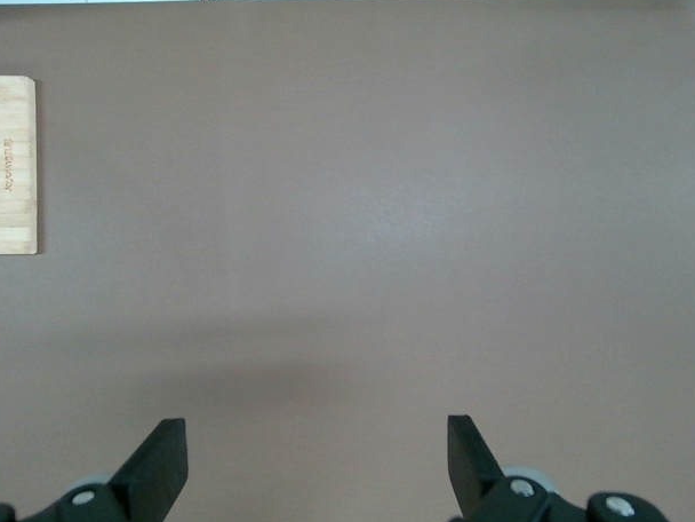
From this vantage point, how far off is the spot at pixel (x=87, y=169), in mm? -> Approx. 608 mm
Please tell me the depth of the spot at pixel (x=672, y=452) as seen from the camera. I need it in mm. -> Approx. 630 mm
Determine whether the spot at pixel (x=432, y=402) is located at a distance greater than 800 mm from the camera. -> Nope
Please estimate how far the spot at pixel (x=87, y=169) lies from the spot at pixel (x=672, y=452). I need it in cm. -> Approx. 92.0 cm
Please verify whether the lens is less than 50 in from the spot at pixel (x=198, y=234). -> Yep
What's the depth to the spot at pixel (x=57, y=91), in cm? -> Approx. 60.6 cm
